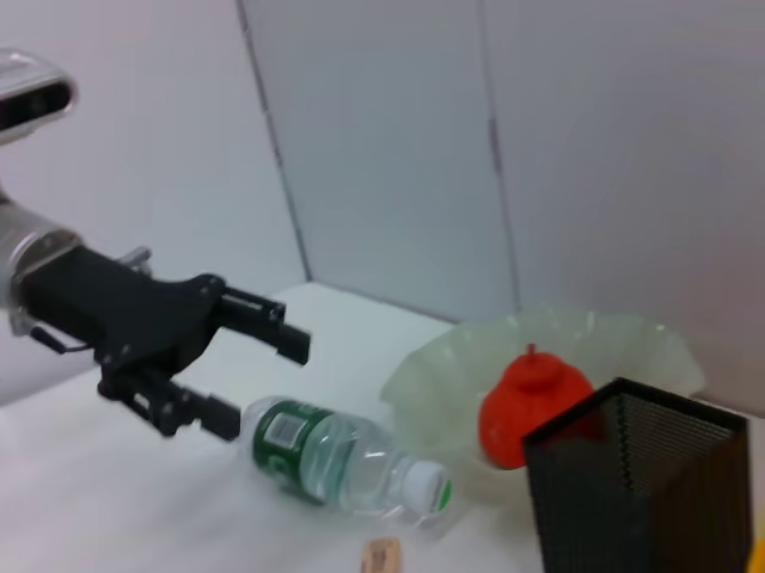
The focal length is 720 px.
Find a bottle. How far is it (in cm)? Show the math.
Location: (340, 460)
Opposite edges: (334, 508), (357, 415)
Size in the image = sqrt((357 - 334)^2 + (508 - 415)^2) = 96 px
True size ≈ 6.4 cm
Depth = focal length * true size / size in the image = 720 * 6.4 / 96 = 48.0 cm
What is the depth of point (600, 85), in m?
0.516
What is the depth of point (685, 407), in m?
0.345
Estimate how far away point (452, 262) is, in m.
0.734
